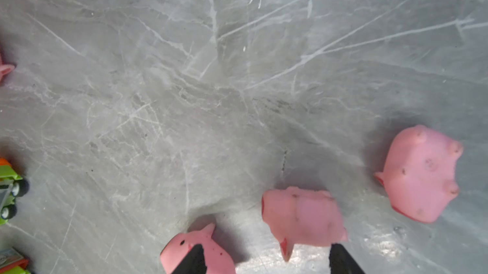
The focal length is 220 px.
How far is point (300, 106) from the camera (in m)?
0.14
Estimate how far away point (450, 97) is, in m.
0.13
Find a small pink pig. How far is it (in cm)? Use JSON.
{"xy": [301, 215], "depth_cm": 11.5}
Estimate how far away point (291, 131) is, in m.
0.14
